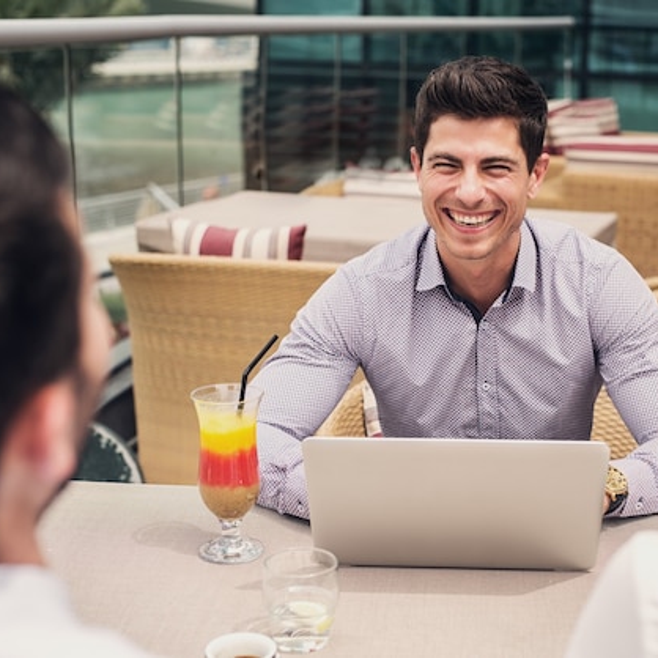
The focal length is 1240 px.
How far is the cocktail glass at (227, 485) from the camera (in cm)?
163.1
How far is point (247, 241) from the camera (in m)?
3.104
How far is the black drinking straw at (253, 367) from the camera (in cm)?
164.6
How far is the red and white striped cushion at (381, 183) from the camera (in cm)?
450.4
